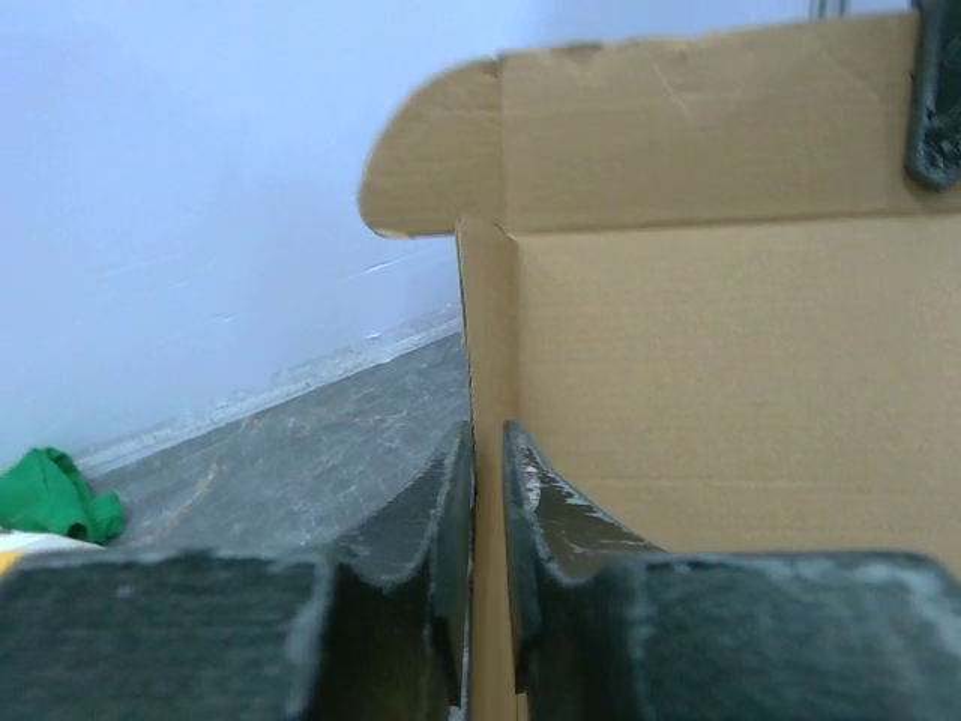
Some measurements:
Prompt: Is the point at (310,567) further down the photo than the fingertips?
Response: yes

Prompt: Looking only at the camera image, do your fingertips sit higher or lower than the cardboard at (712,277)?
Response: lower

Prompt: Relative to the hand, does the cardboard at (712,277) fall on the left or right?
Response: right

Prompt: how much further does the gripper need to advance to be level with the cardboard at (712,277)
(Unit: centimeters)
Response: 6.0 cm

